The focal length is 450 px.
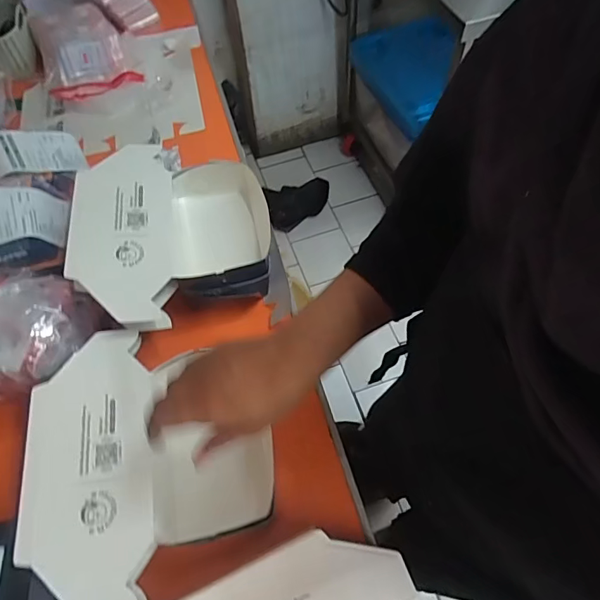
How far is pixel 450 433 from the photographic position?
1.173 metres

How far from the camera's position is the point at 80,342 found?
51.4 cm

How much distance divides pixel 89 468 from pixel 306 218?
4.224 feet

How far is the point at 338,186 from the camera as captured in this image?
5.551 feet

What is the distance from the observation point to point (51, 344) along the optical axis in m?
0.495

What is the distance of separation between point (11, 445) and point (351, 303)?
0.476 meters

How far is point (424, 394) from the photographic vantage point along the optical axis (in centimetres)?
121.0

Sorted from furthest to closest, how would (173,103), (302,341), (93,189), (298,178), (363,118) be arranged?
1. (298,178)
2. (363,118)
3. (173,103)
4. (93,189)
5. (302,341)

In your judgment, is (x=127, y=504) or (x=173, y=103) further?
(x=173, y=103)

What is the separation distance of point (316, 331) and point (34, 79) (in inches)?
34.96

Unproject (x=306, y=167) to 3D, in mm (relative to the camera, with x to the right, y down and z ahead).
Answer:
(28, -545, 1853)

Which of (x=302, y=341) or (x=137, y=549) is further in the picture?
(x=137, y=549)

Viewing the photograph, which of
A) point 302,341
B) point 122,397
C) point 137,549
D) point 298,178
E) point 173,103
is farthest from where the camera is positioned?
point 298,178

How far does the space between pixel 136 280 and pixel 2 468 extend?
287 millimetres

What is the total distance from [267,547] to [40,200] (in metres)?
0.523

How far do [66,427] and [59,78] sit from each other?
732mm

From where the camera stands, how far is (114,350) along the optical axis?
0.524m

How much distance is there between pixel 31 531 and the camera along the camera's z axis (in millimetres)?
423

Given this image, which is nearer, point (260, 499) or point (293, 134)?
point (260, 499)

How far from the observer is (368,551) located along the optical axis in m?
0.436

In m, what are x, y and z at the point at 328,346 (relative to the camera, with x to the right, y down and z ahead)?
(0.023, 0.038, 0.366)

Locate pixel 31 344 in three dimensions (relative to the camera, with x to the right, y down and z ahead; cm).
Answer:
(-28.6, 4.8, 48.3)

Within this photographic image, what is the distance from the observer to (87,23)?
0.900 m
